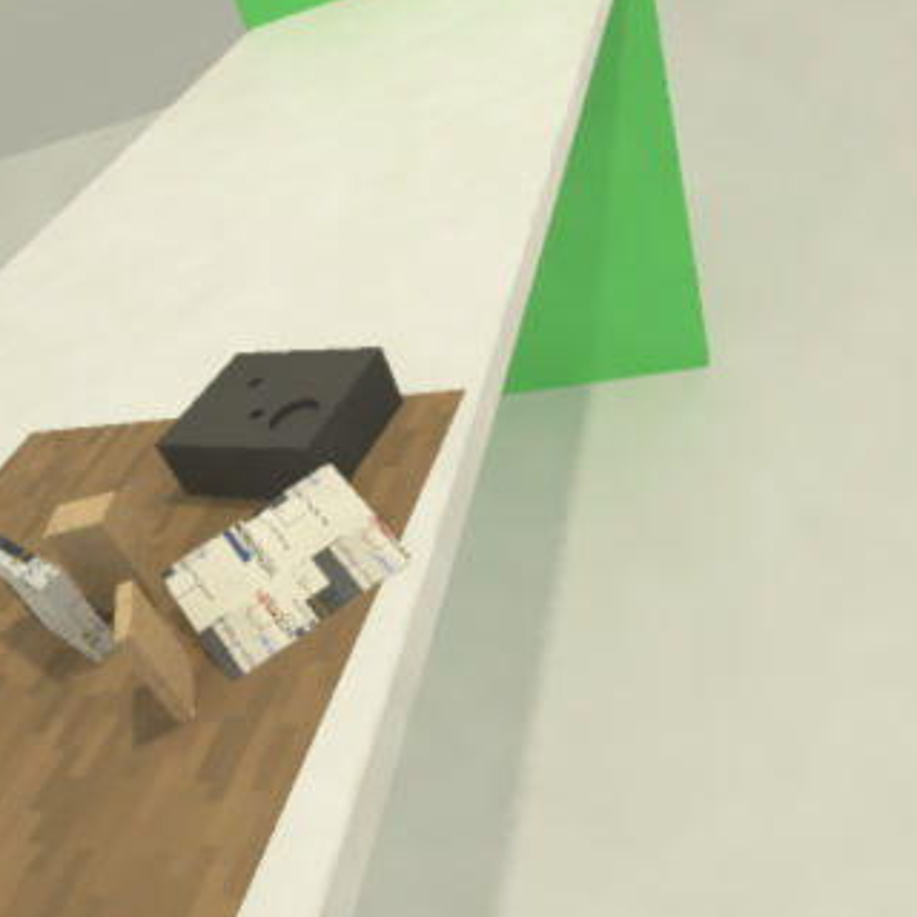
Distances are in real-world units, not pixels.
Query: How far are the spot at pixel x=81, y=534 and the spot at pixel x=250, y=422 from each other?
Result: Approximately 112 millimeters
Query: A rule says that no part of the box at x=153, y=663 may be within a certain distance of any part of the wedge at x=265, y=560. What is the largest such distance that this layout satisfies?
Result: Approximately 10 millimeters
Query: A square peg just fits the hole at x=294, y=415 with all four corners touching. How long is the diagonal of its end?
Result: Approximately 30 millimeters
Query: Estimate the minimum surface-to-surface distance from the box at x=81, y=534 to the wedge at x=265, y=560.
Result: Approximately 18 millimeters
